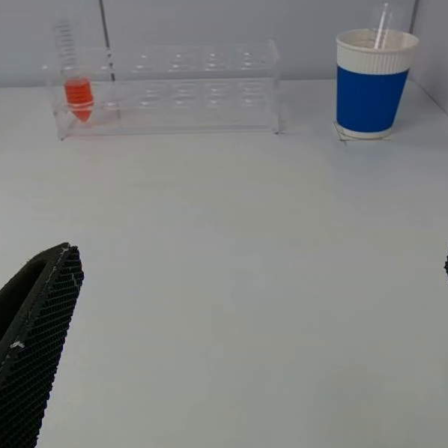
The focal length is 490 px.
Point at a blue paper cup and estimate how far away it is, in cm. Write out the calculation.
Position in the image: (371, 68)
Edges: (337, 83), (405, 84)
Span in pixels = sqrt((405 - 337)^2 + (84 - 83)^2) = 68 px
Actual span: about 6.4 cm
Distance from the camera = focal length * actual span / span in pixels = 490 * 6.4 / 68 = 46.1 cm
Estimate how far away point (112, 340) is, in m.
0.293
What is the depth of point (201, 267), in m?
0.346
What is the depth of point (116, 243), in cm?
36.9
